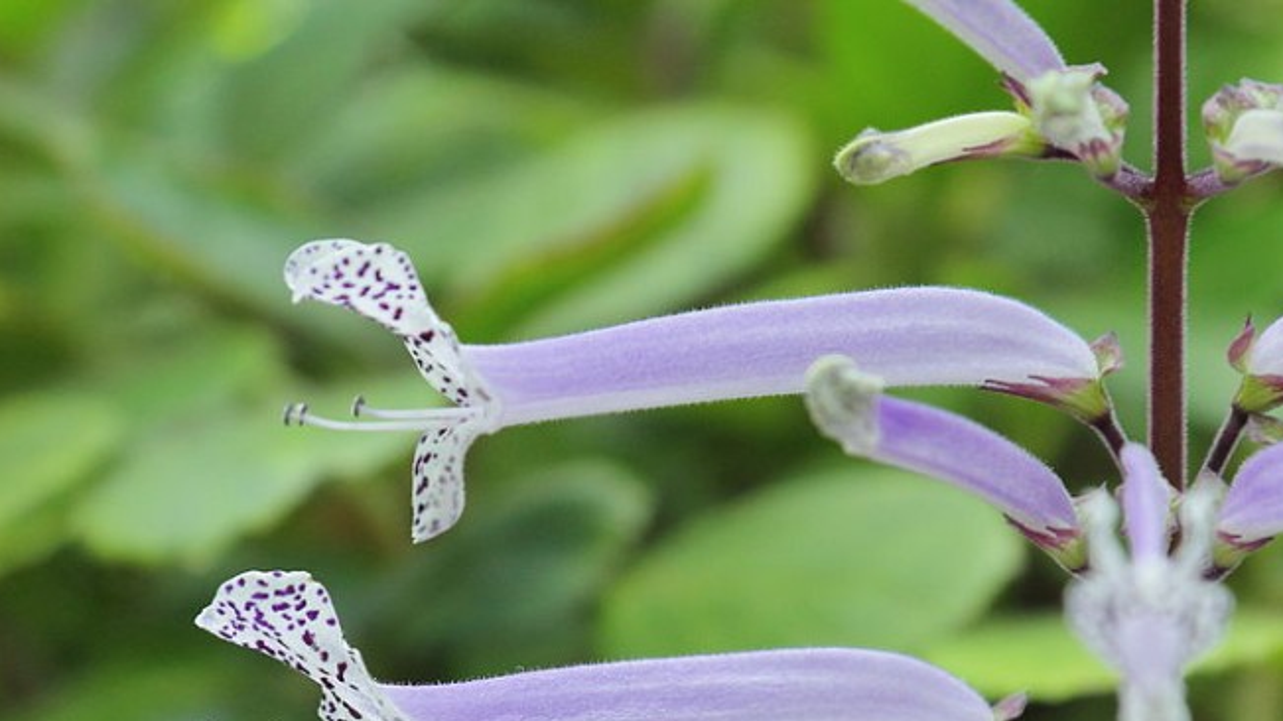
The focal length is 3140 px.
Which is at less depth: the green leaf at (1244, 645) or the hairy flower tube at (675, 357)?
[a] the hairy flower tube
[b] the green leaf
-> a
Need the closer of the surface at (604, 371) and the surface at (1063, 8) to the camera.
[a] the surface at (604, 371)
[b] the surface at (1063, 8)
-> a
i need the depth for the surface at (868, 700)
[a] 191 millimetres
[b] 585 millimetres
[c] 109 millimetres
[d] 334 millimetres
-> c
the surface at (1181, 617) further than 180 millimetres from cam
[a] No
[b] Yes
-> a
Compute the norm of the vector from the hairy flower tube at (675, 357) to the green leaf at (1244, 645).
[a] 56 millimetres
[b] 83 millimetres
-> a
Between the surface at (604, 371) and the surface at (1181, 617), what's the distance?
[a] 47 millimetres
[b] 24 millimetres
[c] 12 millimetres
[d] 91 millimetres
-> b
